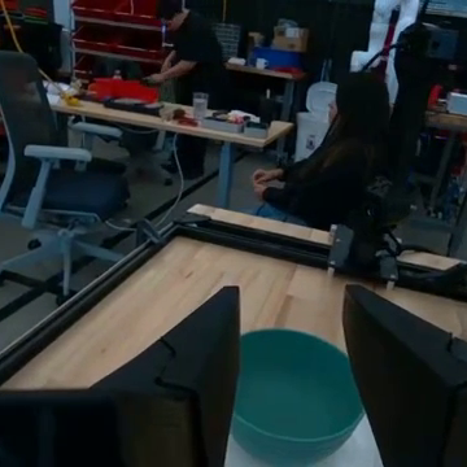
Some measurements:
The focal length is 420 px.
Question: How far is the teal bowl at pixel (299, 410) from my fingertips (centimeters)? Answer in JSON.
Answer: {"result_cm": 37.8}

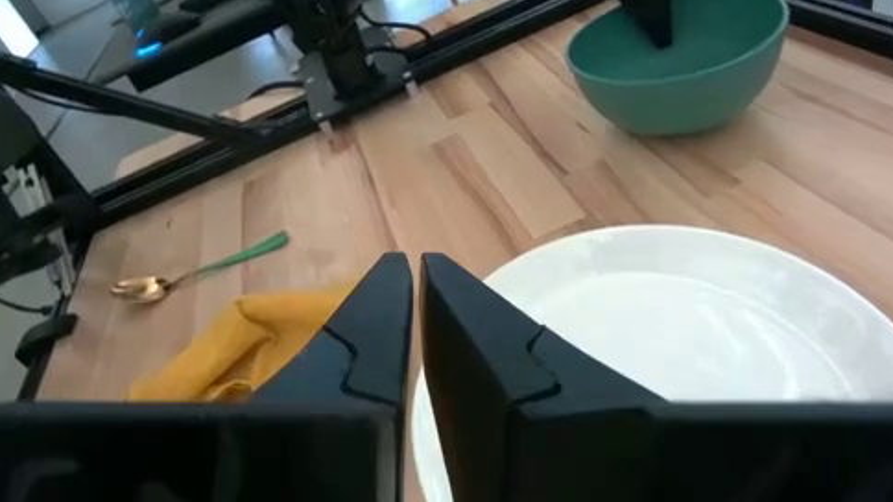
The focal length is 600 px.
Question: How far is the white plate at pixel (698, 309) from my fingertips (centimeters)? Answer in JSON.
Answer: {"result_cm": 28.8}

